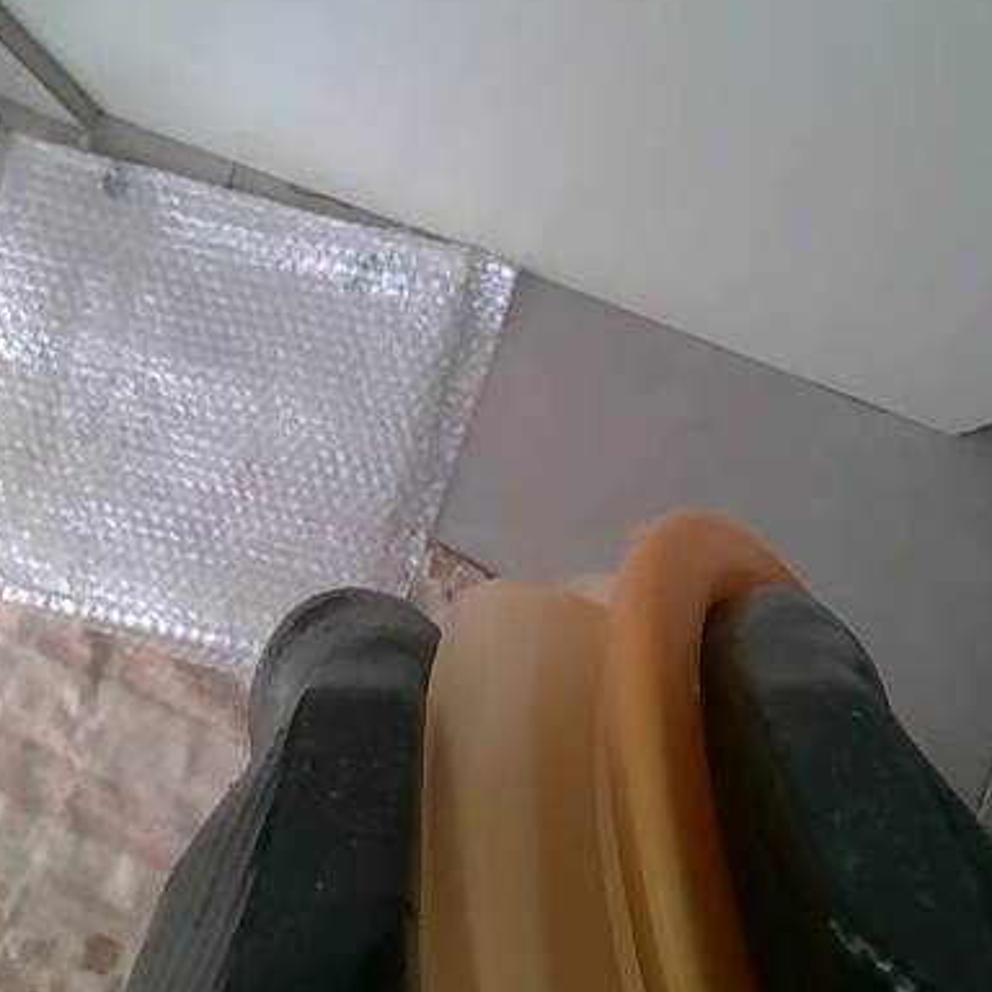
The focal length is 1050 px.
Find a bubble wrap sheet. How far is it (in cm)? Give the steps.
Pixel: (218, 386)
Endpoints: (136, 631), (268, 201)
Size in the image = sqrt((268 - 136)^2 + (631 - 201)^2) = 450 px
True size: about 27.4 cm
Distance = focal length * true size / size in the image = 1050 * 27.4 / 450 = 63.9 cm
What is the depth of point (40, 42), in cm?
55.3
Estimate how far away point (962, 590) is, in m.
0.65
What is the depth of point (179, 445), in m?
0.64
